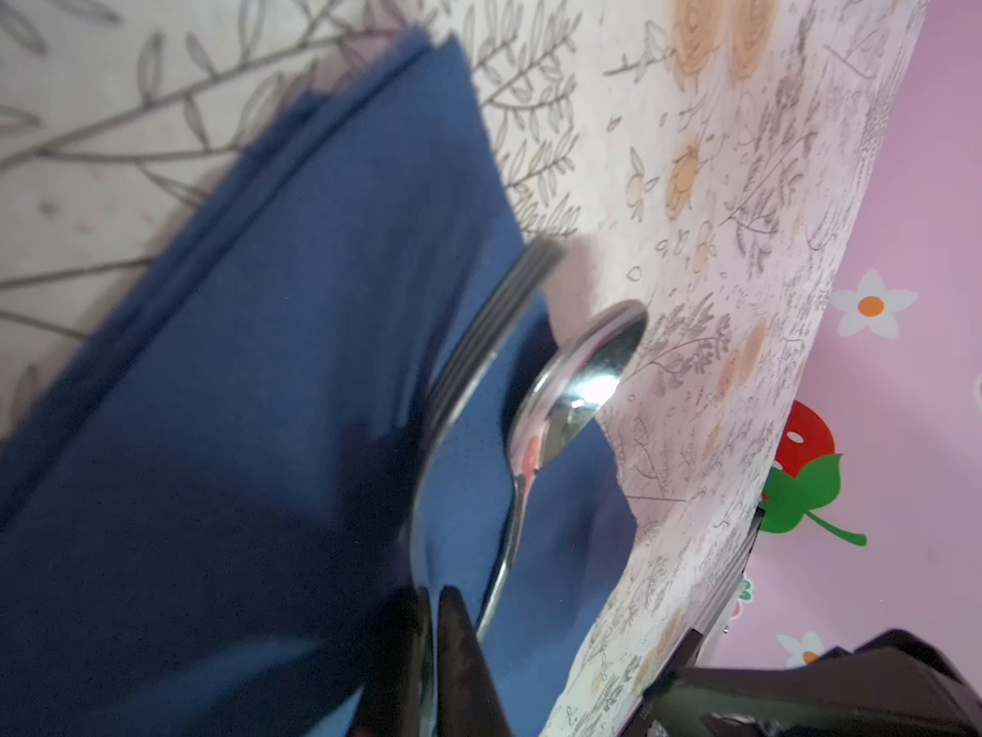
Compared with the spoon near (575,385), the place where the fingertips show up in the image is lower.
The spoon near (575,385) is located 55 mm from the end effector's fingertips.
